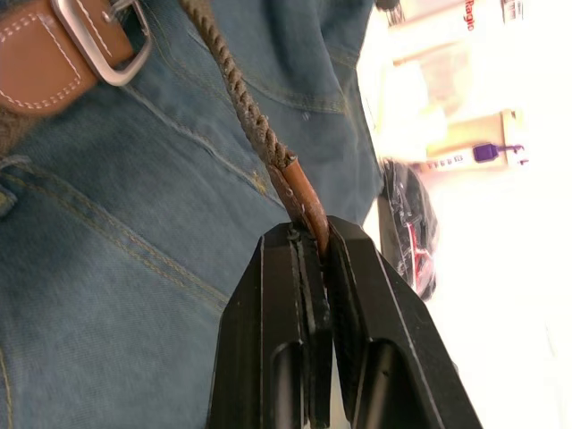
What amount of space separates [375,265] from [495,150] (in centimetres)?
57.1

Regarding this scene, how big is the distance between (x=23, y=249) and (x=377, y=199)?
1.554 feet

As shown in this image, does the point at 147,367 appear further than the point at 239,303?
Yes

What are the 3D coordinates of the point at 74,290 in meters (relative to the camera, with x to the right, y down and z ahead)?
(-0.090, 0.033, 0.150)

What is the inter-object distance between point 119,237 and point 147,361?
0.214ft

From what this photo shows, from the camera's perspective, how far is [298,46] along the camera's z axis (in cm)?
28.2

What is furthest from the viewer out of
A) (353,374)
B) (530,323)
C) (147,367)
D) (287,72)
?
(530,323)

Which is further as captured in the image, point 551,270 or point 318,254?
point 551,270

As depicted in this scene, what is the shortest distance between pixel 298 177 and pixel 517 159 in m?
0.590

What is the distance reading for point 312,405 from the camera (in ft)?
0.220

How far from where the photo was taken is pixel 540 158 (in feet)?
1.870

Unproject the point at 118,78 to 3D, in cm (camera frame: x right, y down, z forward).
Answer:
(-7.5, -6.0, 15.5)

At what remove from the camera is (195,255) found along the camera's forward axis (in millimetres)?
210

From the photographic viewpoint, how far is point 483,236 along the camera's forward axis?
57.1 cm

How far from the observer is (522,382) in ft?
1.589

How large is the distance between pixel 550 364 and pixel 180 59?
58.3cm

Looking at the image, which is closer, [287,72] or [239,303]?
[239,303]

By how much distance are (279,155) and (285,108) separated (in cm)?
22.3

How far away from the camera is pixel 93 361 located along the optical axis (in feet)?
0.511

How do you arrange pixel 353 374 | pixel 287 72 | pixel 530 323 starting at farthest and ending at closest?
pixel 530 323, pixel 287 72, pixel 353 374

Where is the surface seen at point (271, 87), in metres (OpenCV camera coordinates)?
(-0.012, -0.103, 0.286)

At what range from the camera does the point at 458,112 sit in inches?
25.40

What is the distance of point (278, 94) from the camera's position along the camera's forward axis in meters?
0.291
